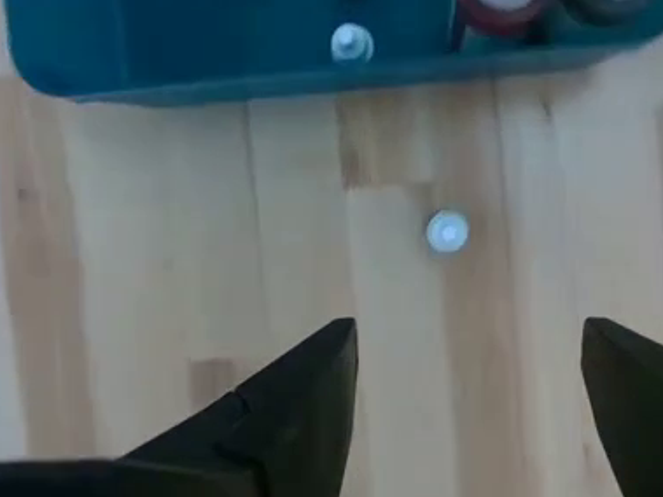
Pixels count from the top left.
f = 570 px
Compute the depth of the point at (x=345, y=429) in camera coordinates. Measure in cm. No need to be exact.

9 centimetres

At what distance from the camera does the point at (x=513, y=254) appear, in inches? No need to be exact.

11 inches

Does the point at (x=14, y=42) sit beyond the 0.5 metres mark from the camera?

no

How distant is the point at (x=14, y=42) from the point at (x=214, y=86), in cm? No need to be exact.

7 centimetres

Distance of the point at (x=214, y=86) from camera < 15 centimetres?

no

